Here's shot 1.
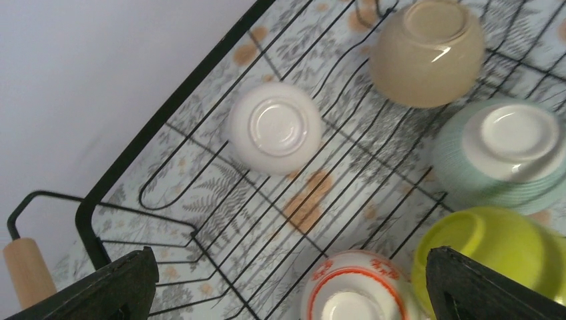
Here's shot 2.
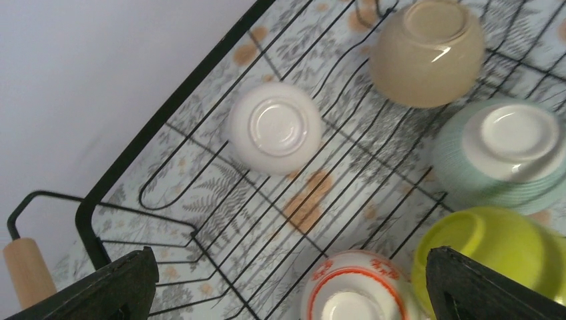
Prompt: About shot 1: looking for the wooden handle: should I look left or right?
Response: left

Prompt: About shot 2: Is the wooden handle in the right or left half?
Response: left

